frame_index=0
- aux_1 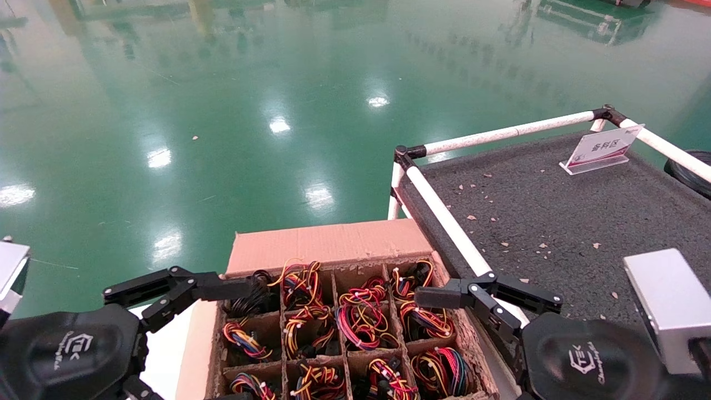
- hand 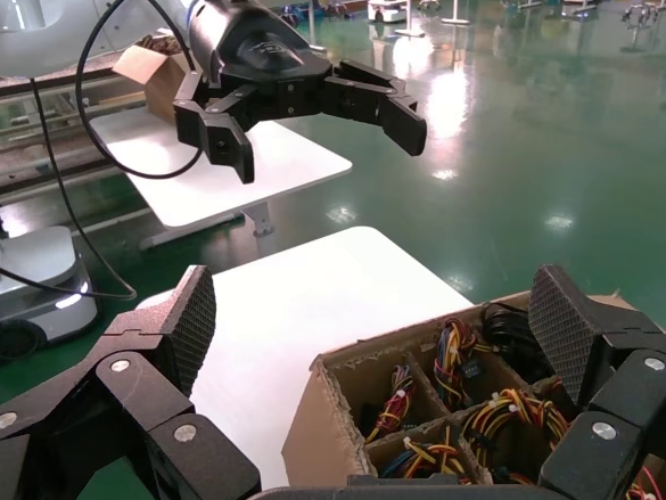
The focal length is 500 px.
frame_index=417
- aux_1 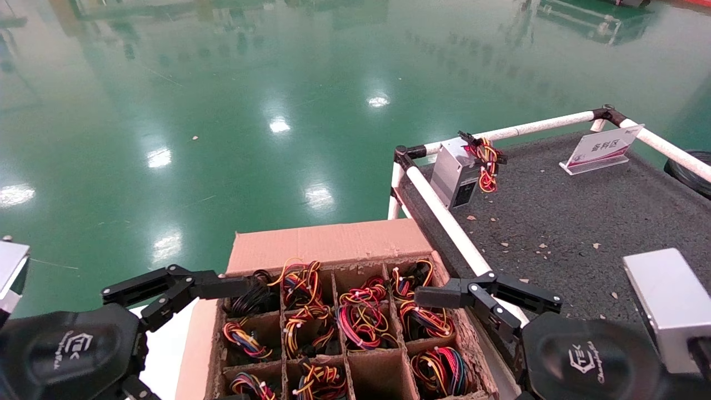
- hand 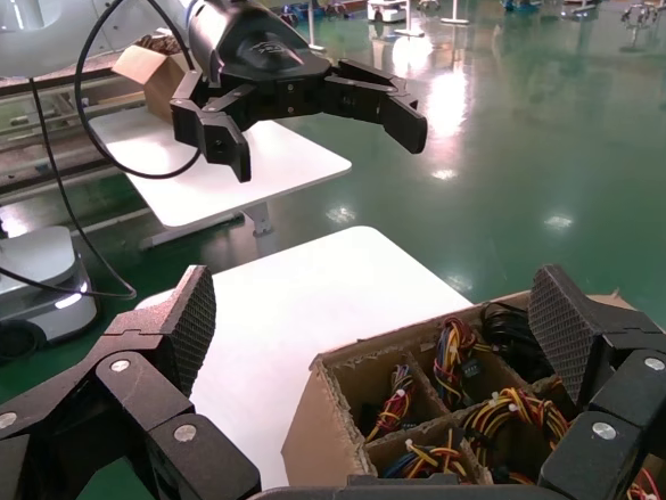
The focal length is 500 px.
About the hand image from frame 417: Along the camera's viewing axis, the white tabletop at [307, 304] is 2.8 ft out.
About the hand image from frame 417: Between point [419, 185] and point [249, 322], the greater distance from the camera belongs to point [419, 185].
